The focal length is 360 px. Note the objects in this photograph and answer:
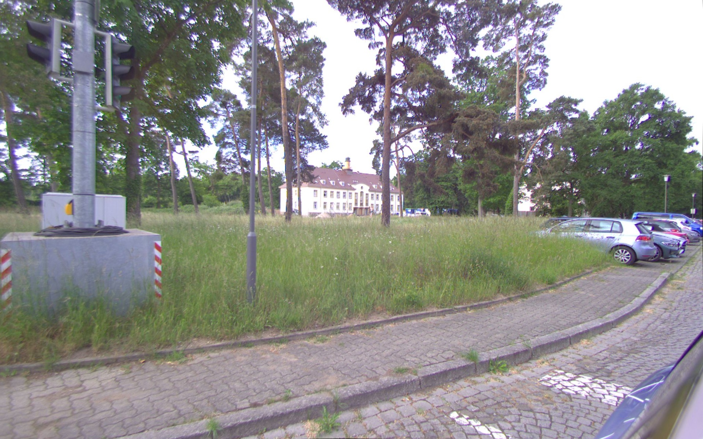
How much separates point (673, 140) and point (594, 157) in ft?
52.3

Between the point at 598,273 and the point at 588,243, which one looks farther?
the point at 588,243

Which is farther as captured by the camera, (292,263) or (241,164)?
(241,164)

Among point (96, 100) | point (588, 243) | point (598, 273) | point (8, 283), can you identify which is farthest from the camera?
point (588, 243)

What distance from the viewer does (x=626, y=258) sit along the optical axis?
37.0ft

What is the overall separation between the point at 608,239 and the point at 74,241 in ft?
45.0

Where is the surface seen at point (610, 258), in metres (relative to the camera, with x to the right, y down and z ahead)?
(7.76, 1.23, 10.70)

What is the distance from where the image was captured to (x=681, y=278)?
9.14m

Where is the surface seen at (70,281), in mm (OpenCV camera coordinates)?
(-2839, 656, 3730)

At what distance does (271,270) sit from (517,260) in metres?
5.00

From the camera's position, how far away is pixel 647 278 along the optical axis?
8.27m

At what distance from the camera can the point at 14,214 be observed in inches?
262

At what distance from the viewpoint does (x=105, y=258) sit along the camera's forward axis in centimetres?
403

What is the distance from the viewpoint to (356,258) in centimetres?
616

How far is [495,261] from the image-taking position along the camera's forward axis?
712 cm

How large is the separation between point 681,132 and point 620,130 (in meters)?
11.5

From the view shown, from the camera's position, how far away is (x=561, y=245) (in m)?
9.06

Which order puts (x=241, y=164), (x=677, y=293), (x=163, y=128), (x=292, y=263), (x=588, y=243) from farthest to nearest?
(x=241, y=164) → (x=163, y=128) → (x=588, y=243) → (x=677, y=293) → (x=292, y=263)

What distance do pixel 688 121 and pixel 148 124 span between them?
8626 centimetres

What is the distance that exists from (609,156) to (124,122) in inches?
2819

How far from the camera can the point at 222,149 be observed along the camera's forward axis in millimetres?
54880

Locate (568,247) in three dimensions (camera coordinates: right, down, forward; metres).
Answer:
(5.84, 0.82, 9.59)

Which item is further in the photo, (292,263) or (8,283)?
(292,263)
